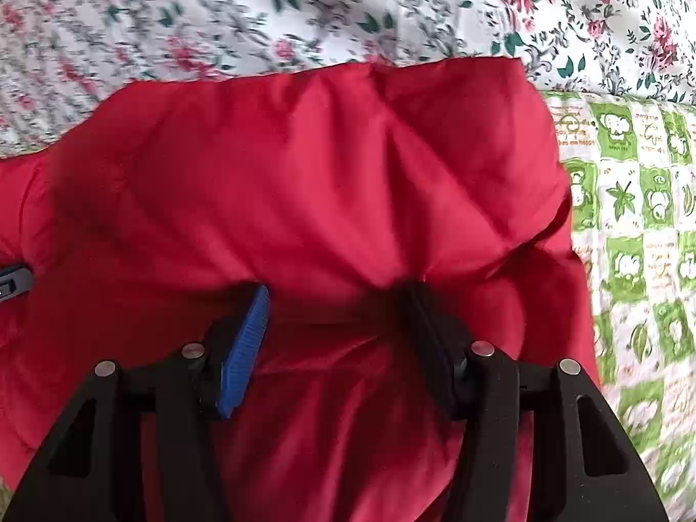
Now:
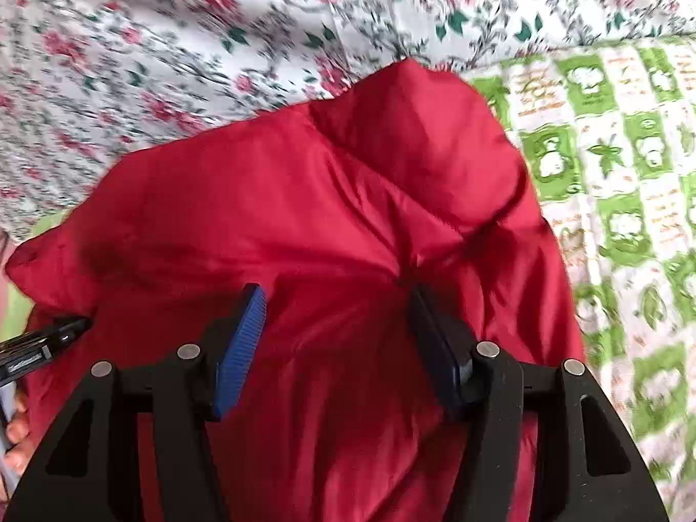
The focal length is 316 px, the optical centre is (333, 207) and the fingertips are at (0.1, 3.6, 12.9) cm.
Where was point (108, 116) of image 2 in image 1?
[123, 52]
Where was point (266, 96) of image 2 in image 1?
[303, 67]
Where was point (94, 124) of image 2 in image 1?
[105, 58]
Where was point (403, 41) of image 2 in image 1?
[457, 48]
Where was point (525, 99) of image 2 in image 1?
[560, 130]
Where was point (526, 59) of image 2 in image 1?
[563, 94]
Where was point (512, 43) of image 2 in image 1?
[553, 76]
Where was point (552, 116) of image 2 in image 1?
[581, 152]
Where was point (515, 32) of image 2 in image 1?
[560, 67]
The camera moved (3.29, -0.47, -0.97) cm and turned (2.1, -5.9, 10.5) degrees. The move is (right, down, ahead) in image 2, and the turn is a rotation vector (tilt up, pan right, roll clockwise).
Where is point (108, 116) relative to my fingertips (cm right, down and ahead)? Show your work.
Same point in image 1: (123, 52)
Lens distortion: significant, but it mostly cancels in the depth
With the camera's turn undone = (123, 52) rotated by (-2.1, 5.9, -10.5) degrees = (148, 110)
Disparity in x = 148 - 108 = 40 px
Pixels from centre = 148 - 333 = -185 px
Depth = (focal length * move right - pixels from centre * move ahead) / disparity = (316 * 3.29 - (-185) * (-0.97)) / 40 = (1039.64 - 179.45) / 40 = 860.19 / 40 = 21.5 cm
Right of the camera: about -19.6 cm
Down from the camera: about -7.9 cm
Offset = (right, down, depth) - fingertips = (-19.6, -7.9, 21.5) - (0.1, 3.6, 12.9) = (-19.7, -11.5, 8.6) cm
Between the fingers? no
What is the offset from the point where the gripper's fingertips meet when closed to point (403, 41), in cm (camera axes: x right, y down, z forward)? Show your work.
Same point in image 1: (457, 48)
Lens distortion: too large to triangulate
Depth by eye: about 17.4 cm
Right of the camera: about 4.3 cm
Down from the camera: about -10.3 cm
Offset = (right, down, depth) - fingertips = (4.3, -10.3, 17.4) - (0.1, 3.6, 12.9) = (4.2, -13.9, 4.5) cm
Between the fingers? no
